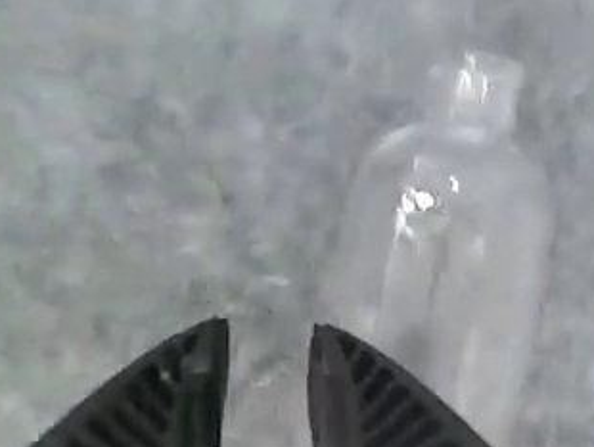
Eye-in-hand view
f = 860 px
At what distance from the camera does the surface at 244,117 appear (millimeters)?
192 millimeters

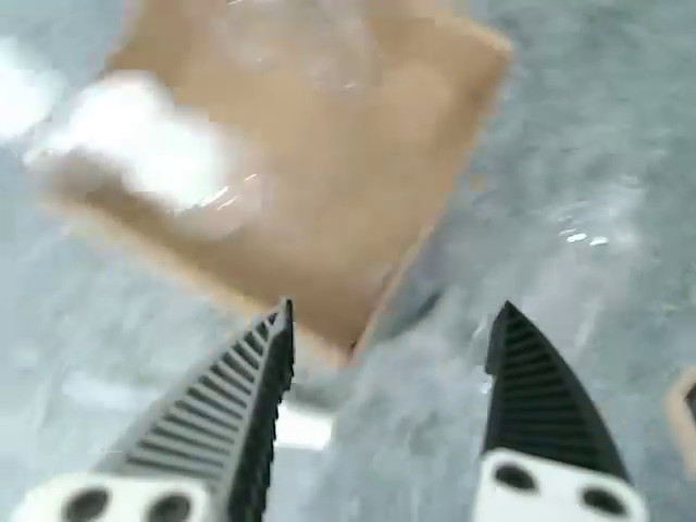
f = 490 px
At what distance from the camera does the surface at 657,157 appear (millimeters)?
223 millimeters

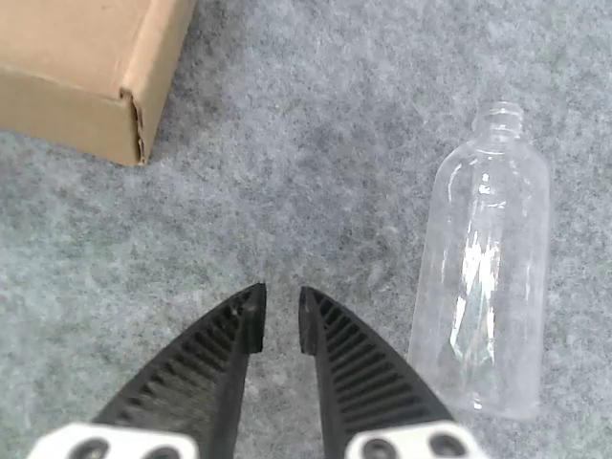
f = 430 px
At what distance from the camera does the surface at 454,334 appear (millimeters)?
169 millimeters

